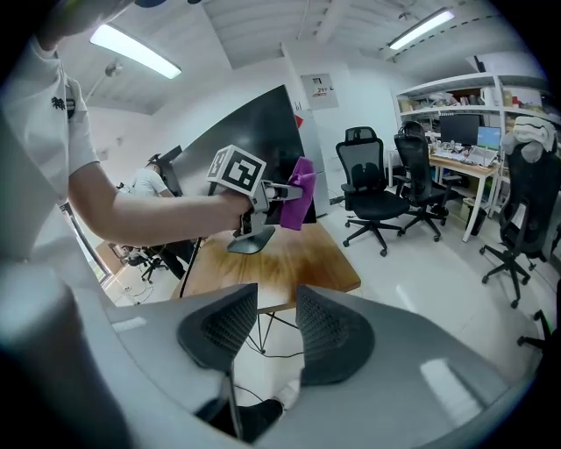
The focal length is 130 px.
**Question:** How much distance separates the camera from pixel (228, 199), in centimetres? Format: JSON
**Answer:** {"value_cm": 21.7}

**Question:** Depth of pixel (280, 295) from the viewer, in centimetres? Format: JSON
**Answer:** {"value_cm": 27.8}

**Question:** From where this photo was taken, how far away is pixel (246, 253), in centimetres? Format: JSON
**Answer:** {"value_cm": 44.0}

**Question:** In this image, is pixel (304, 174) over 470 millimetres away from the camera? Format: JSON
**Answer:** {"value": false}

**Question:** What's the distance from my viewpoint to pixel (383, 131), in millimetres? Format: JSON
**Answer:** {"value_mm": 1593}

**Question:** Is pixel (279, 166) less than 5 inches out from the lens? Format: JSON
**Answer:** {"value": false}

